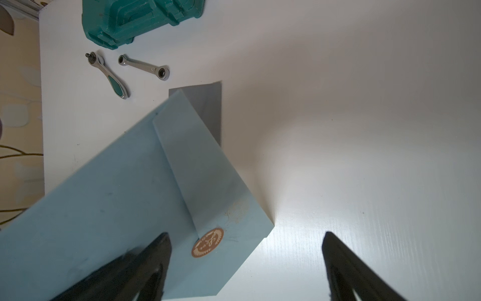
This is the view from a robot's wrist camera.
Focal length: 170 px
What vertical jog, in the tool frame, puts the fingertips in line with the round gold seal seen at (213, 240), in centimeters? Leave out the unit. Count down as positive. 4.3
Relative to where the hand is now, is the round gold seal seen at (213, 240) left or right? left
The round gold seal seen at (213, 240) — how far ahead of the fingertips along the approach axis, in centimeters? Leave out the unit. 3.3
